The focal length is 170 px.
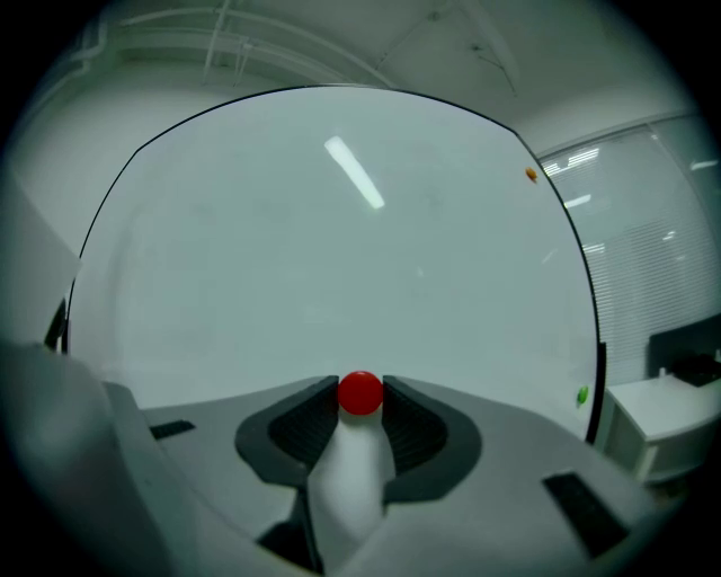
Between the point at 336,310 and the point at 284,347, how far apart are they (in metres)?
0.049

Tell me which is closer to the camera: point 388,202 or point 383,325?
point 383,325

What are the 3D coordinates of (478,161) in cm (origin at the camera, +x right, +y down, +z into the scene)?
(17.8, -19.7, 19.2)

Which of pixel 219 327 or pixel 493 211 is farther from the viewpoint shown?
pixel 493 211

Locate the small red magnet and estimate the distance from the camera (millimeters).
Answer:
(362, 392), 100 millimeters

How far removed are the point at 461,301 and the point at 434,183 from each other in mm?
137

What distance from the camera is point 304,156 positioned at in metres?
0.164

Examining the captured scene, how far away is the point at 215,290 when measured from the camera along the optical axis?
0.400ft

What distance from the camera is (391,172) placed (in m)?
0.166

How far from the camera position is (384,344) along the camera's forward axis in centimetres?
12.4

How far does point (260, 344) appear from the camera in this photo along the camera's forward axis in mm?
116

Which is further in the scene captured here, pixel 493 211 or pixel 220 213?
pixel 493 211

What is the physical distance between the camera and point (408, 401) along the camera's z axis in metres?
0.074

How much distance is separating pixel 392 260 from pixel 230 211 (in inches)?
6.76

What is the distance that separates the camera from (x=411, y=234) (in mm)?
148

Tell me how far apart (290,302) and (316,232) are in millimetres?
64

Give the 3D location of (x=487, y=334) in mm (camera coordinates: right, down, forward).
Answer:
(114, 40, 132)

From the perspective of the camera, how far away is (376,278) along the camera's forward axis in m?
0.135
